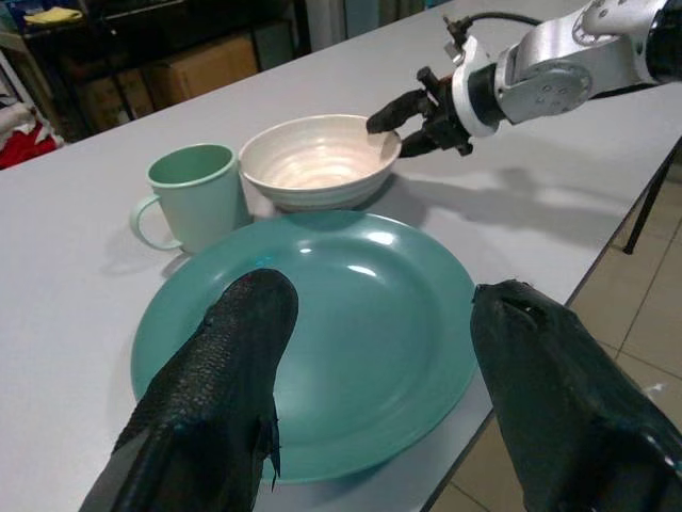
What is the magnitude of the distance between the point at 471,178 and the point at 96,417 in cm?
37.6

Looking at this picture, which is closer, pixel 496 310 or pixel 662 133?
pixel 496 310

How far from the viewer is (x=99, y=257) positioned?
390 millimetres

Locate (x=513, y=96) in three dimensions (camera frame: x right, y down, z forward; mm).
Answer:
(126, -119, 324)

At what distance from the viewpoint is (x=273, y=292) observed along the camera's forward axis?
8.8 cm

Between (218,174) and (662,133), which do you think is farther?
(662,133)

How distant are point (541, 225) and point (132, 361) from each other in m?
0.341

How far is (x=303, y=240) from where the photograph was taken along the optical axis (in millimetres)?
355

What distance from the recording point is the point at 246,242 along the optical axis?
350 mm

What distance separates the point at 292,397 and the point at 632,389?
8.68 inches

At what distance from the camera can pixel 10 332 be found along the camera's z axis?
33.1 centimetres

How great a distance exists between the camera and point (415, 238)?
1.111 feet

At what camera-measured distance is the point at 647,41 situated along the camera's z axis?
10.56 inches

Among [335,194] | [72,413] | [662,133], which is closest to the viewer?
[72,413]

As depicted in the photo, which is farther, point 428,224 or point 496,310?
point 428,224

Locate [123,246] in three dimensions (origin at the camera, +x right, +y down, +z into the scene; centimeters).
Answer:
(-20.4, -0.8, 39.9)

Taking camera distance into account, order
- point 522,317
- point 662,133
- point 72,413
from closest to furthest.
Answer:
point 522,317, point 72,413, point 662,133

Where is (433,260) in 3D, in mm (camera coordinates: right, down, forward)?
(66, 4, 324)

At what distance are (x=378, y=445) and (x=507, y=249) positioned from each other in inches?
8.61

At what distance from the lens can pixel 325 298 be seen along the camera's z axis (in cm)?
32.7

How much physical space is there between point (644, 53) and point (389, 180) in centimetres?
22.8

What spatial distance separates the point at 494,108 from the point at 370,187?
0.118 metres

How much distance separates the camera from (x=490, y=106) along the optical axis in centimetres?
34.5
